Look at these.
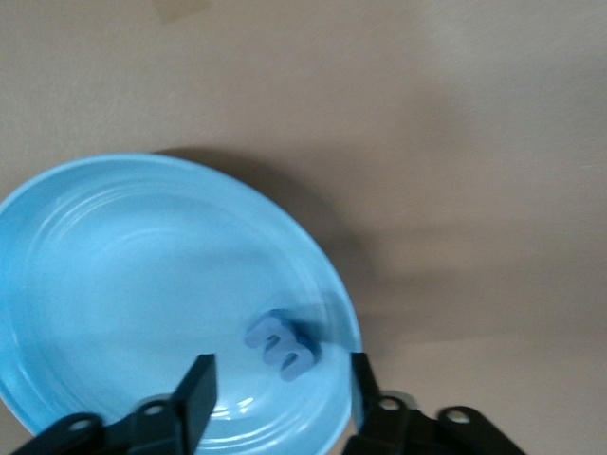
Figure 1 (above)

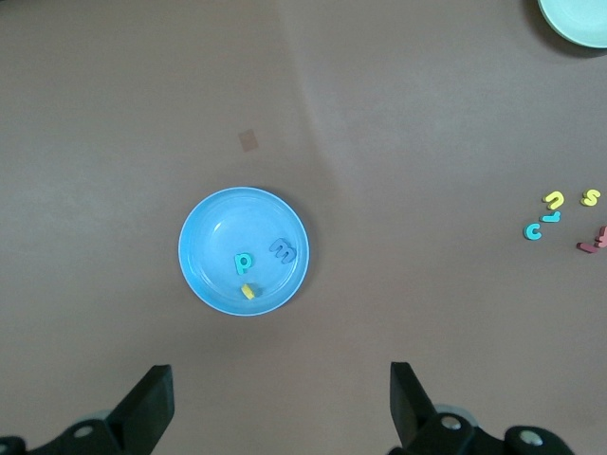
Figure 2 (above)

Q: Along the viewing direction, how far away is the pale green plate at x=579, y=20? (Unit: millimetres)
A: Roughly 521mm
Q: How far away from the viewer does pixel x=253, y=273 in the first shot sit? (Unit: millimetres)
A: Roughly 183mm
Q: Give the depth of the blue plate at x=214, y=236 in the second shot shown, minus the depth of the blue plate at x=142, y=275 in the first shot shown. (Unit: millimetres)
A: 382mm
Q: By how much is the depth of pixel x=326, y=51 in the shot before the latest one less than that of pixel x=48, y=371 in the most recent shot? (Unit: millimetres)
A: 458mm
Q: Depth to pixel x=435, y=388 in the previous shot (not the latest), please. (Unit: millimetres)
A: Roughly 200mm
